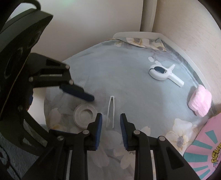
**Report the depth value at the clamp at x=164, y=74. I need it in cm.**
16.0

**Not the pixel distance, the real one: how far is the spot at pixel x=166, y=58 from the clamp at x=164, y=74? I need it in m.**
0.100

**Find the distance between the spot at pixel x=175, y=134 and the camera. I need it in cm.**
11.4

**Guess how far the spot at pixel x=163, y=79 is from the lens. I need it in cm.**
16.2

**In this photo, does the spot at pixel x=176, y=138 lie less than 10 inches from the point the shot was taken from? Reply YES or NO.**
YES

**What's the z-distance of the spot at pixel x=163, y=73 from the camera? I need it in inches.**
6.3

